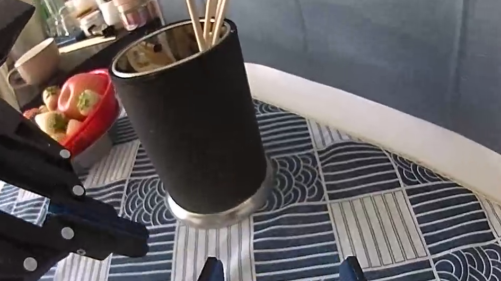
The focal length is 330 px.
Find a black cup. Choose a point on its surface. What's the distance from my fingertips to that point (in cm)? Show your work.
Where the fingertips would meet: at (278, 274), depth ≈ 12.9 cm
Black cup: at (187, 103), depth ≈ 21.6 cm
Forward = object depth − fingertip depth = 21.6 − 12.9 = 8.7 cm
Right of the fingertips ≈ -6.2 cm
Down from the fingertips ≈ -9.2 cm
Distance = √(forward² + right² + down²) = √(8.7² + (-6.2)² + (-9.2)²) = 14.1 cm
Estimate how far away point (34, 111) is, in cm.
34.9
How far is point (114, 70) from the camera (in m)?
0.211
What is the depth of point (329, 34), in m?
0.361
